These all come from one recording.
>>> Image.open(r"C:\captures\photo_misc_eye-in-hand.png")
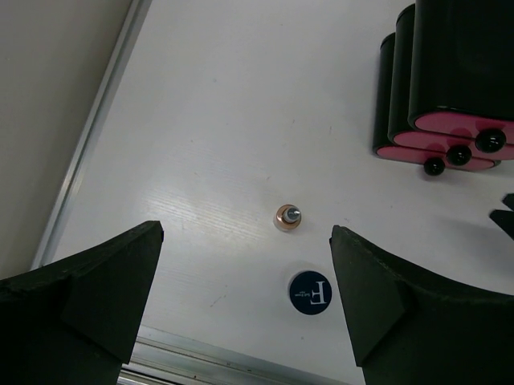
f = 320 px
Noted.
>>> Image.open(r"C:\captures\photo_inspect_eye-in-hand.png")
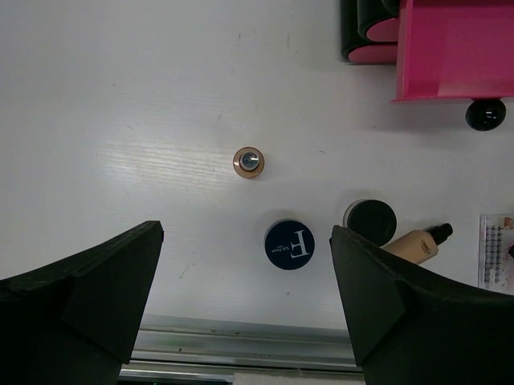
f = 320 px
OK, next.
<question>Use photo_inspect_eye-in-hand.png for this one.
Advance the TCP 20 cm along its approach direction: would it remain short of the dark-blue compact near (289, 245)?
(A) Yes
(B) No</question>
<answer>B</answer>
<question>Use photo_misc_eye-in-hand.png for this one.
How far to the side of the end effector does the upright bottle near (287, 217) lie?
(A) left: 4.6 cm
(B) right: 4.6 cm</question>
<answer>B</answer>
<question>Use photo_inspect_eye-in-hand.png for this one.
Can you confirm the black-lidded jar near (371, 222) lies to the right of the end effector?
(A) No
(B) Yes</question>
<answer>B</answer>
